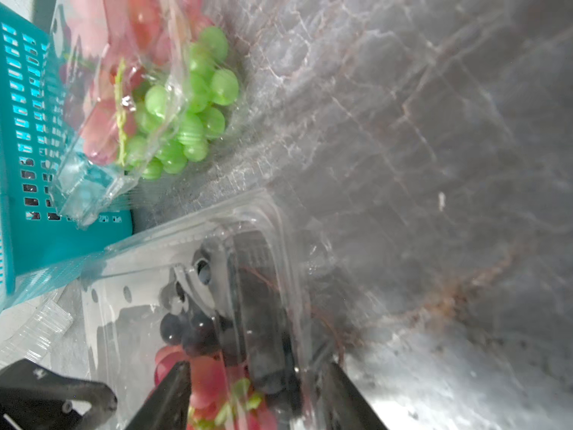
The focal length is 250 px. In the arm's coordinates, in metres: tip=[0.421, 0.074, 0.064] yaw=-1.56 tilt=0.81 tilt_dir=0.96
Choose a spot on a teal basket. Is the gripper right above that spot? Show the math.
Teal basket: at (36, 248)
Spot straight below the gripper: (327, 327)
Offset right in the image ≈ -0.196 m
Offset up in the image ≈ 0.031 m
Image right, in the arm's axes = (cos(yaw), sin(yaw)) = (cos(-1.56), sin(-1.56)) = (0.011, -1.000)
Image up, in the arm's axes = (-sin(yaw), cos(yaw)) = (1.000, 0.011)
Move = offset right * image right + offset up * image up = -0.196 * (0.011, -1.000) + 0.031 * (1.000, 0.011) = (0.029, 0.196) m
Goal = tip + move = (0.421, 0.074) + (0.029, 0.196) = (0.450, 0.270) m
Length of the move = sqrt(0.029^2 + 0.196^2) = 0.198 m
Lined up (within 0.02 m)? 0.198 >= 0.02, so no
